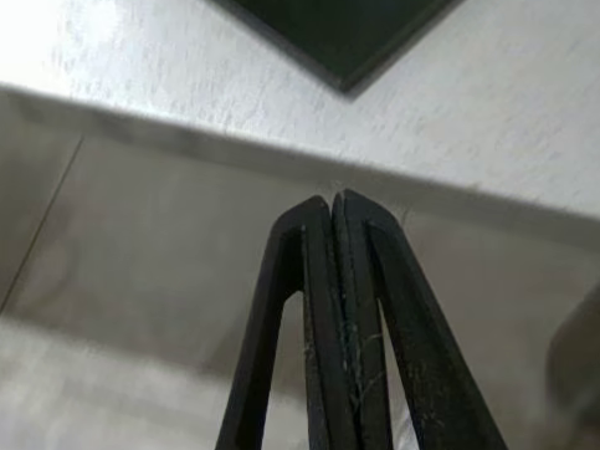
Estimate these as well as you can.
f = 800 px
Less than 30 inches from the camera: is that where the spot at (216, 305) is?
no
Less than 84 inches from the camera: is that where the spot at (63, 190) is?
yes
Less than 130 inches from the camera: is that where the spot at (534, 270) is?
yes
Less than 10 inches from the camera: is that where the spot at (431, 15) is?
no
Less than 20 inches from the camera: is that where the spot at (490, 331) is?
no
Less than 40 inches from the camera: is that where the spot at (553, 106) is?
yes
